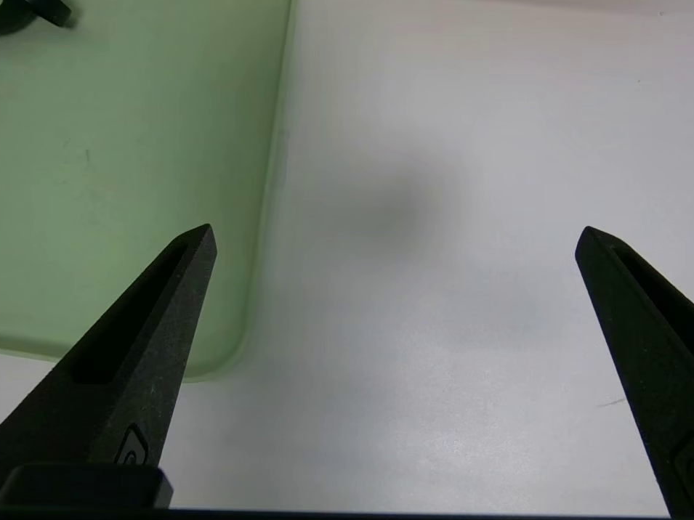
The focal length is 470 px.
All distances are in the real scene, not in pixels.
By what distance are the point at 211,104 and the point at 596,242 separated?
0.225 m

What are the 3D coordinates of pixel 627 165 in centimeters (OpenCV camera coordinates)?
(15.2, -5.2, 25.3)

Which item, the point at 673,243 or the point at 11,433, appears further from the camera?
the point at 673,243

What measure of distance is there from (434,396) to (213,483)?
0.132m

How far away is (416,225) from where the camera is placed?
258 millimetres

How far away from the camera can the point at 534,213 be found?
25.5 centimetres

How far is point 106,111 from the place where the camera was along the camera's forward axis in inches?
10.52

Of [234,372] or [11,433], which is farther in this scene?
[234,372]

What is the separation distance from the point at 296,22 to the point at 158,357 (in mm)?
234

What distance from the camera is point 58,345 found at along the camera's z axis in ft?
0.868

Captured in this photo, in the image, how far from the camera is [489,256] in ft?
0.838

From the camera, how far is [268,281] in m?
0.262

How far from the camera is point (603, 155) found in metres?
0.254

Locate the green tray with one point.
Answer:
(102, 180)

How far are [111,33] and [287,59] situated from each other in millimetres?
102

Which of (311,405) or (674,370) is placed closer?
(674,370)

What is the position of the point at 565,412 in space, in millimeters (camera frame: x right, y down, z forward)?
(118, 82, 251)

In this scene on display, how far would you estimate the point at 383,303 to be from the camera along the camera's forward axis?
258mm
